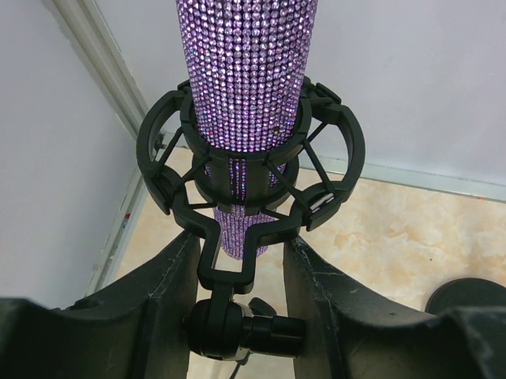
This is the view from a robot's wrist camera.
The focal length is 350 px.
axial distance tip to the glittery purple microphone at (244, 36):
0.010 meters
